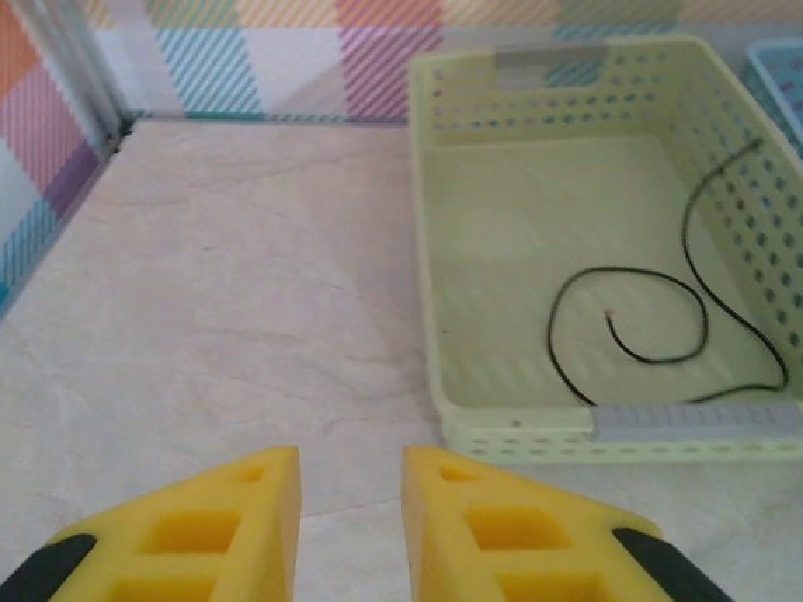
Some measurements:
Can you tell if your hand is to the left of the blue basket at (772, 72)? Yes or no? Answer: yes
Relative to the pale green basket at (560, 156), where is the blue basket at (772, 72) along the camera's left/right, up/down and forward/back axes? Report lengths in m. Answer: 0.123 meters right, 0.046 meters up, 0.062 meters back
